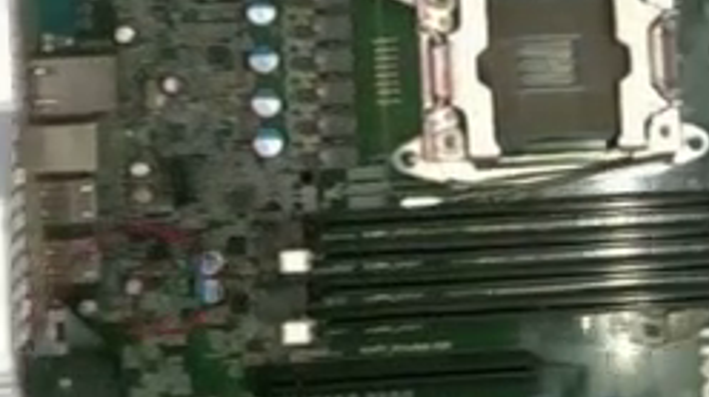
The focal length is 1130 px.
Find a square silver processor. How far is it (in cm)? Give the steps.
Position in the image: (547, 52)
Endpoints: (421, 70), (672, 54)
Span in the image = √((672 − 421)² + (70 − 54)²) = 252 px
Real span ≈ 8.2 cm
Depth = focal length × real span ÷ span in the image = 1130 × 8.2 ÷ 252 = 36.8 cm
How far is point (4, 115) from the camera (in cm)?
22.3
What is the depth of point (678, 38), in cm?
36.4
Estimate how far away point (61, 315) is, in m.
0.339
